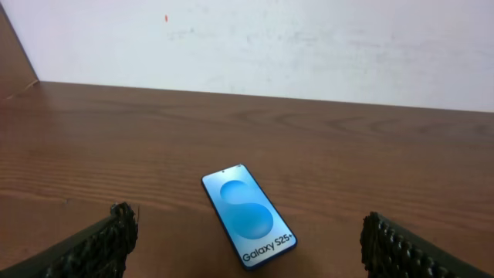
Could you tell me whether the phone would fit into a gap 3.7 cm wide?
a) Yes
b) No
b)
